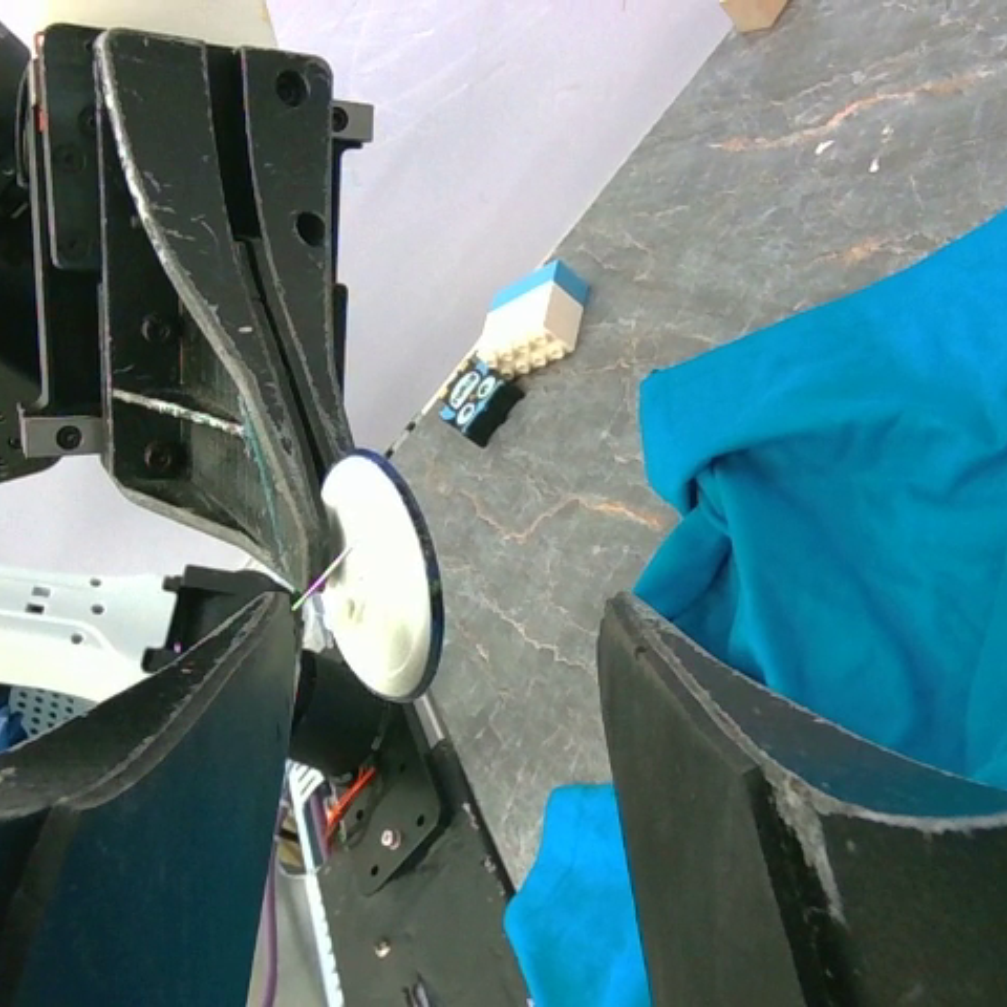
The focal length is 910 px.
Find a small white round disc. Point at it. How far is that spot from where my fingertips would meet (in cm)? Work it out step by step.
Where the fingertips would meet: pixel (445, 609), depth ≈ 15.0 cm
Small white round disc: pixel (382, 592), depth ≈ 14.9 cm
Ahead = object depth - fingertip depth = 14.9 - 15.0 = -0.1 cm
Right of the fingertips ≈ -1.0 cm
Down from the fingertips ≈ -0.3 cm
Distance = sqrt(ahead^2 + right^2 + down^2) = sqrt((-0.1)^2 + (-1.0)^2 + (-0.3)^2) = 1.0 cm
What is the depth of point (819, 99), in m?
0.53
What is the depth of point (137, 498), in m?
0.21
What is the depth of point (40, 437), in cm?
21.3
